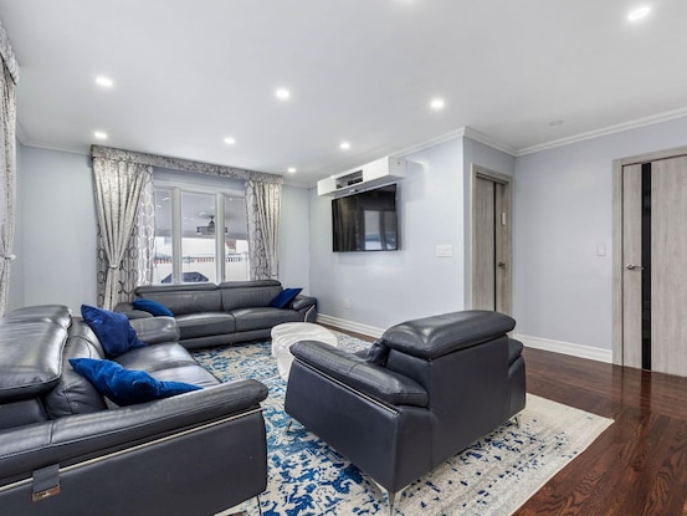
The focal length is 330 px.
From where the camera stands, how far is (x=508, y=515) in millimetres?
1426

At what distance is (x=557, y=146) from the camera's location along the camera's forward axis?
383cm

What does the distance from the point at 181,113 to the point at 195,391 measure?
9.48 feet

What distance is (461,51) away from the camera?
2.22 meters

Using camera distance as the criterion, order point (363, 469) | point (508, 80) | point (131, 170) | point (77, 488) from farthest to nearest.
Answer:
1. point (131, 170)
2. point (508, 80)
3. point (363, 469)
4. point (77, 488)

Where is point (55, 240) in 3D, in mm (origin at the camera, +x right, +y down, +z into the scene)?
(-3512, -212, 4328)

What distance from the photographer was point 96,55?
239 cm

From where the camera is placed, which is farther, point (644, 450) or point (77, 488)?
point (644, 450)

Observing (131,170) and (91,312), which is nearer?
(91,312)

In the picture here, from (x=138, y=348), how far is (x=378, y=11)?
290 cm

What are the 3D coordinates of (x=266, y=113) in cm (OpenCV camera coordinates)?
(-73, -139, 329)

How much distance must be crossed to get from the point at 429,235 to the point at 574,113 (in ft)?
6.08

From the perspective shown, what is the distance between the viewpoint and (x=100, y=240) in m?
4.49

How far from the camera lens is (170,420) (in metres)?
1.21

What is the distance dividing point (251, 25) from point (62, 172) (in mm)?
3759

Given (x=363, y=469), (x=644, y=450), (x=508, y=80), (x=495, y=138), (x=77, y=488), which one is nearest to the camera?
(x=77, y=488)

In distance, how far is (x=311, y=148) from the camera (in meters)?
4.35

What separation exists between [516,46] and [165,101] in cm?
285

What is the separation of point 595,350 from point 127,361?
4414 millimetres

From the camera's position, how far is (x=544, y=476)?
166 centimetres

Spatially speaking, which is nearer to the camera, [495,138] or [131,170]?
[495,138]

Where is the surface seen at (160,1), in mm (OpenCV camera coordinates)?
(-976, -1379, 1879)

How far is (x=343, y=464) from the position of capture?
5.99 ft
